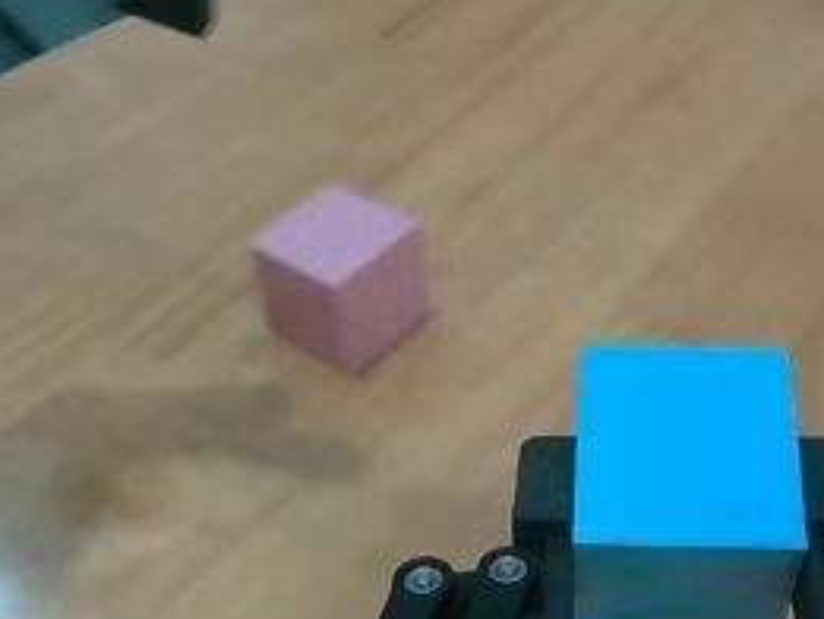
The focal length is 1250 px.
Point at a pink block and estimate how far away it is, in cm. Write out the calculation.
Location: (342, 279)
Edge pixels: (279, 329), (409, 219)
Span in pixels = √((409 − 279)² + (329 − 219)²) = 170 px
Physical span ≈ 4.4 cm
Distance = focal length × physical span / span in pixels = 1250 × 4.4 / 170 = 32.4 cm
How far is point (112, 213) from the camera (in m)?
0.37
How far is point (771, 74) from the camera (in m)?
0.43
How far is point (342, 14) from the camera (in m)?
0.46
